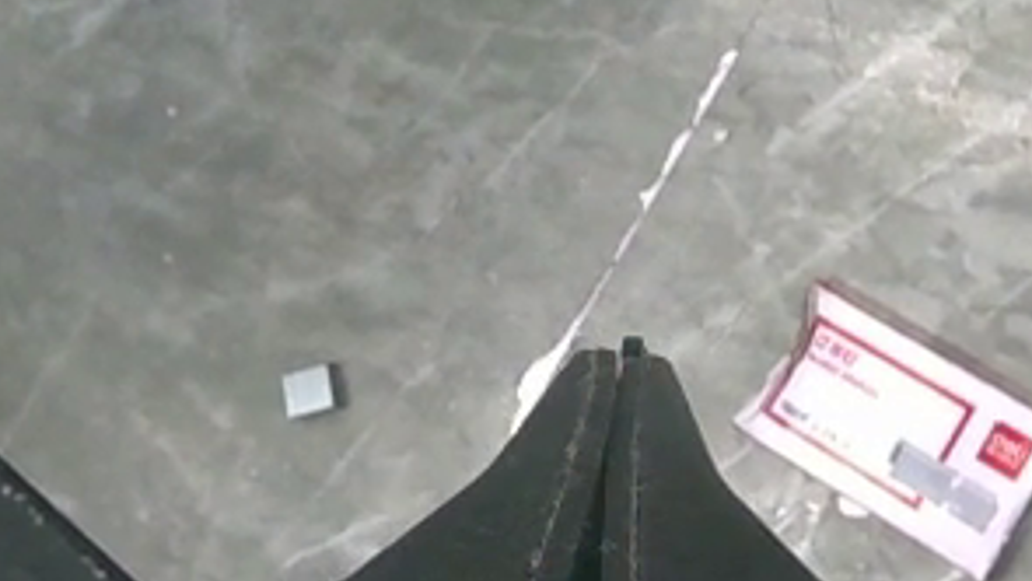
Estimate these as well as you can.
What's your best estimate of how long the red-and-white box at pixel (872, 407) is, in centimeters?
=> Roughly 6.2 centimeters.
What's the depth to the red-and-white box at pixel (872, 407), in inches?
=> Roughly 12.3 inches.
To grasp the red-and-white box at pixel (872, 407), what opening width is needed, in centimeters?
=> Roughly 3.9 centimeters.
